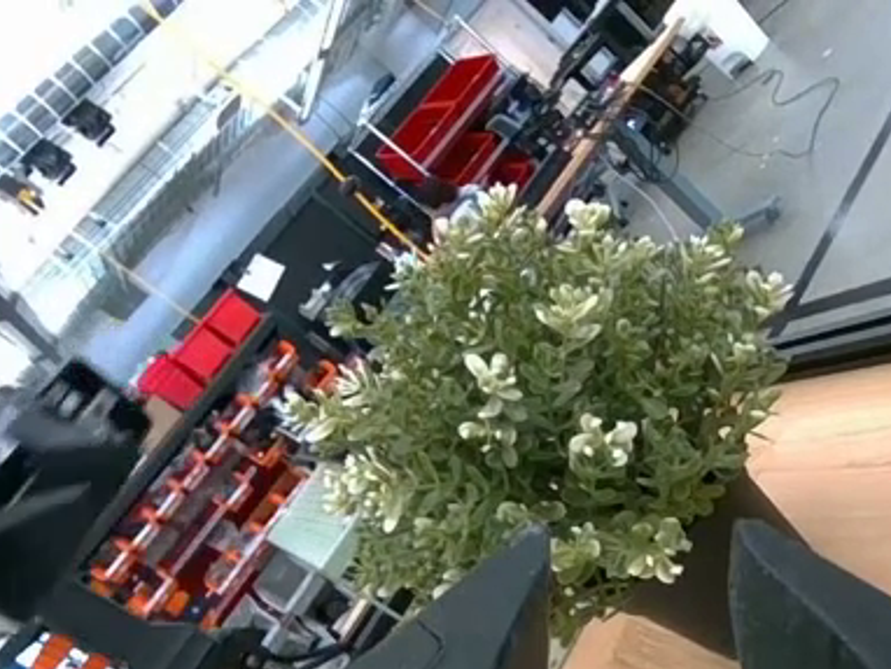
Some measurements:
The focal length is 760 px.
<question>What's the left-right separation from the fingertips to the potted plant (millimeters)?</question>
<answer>Left 12 mm.</answer>
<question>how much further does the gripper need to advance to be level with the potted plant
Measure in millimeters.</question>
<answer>137 mm.</answer>
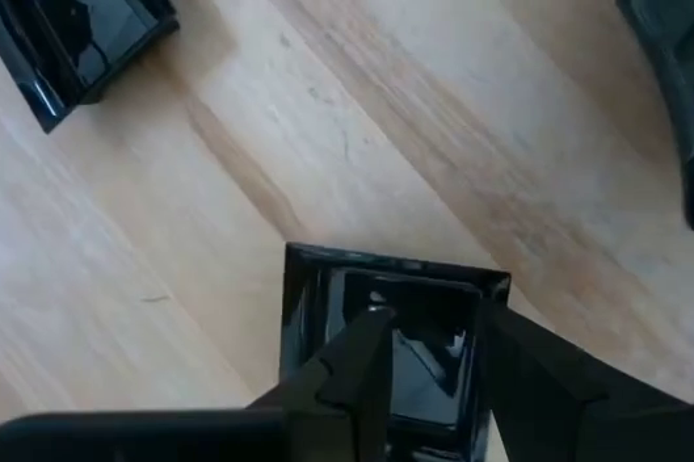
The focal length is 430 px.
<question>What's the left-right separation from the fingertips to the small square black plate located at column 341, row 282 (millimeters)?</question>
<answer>Left 25 mm.</answer>
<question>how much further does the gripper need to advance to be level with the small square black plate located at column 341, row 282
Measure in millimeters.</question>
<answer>19 mm.</answer>
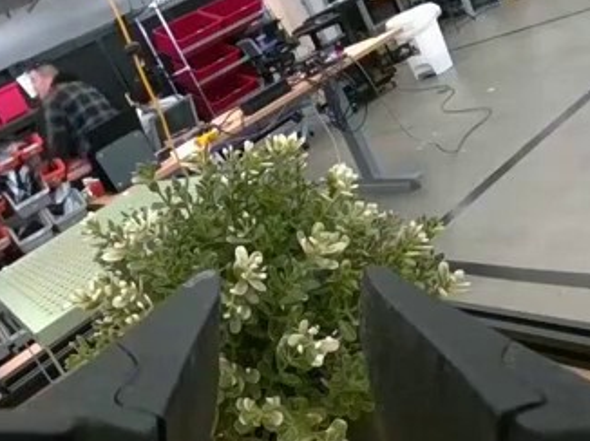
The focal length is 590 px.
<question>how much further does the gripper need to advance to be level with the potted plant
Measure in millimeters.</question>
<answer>163 mm.</answer>
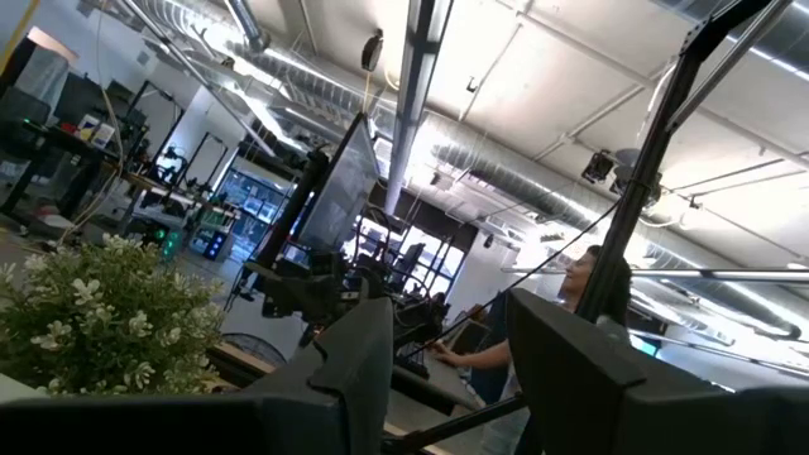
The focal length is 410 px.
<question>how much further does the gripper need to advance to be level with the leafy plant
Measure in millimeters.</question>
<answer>162 mm.</answer>
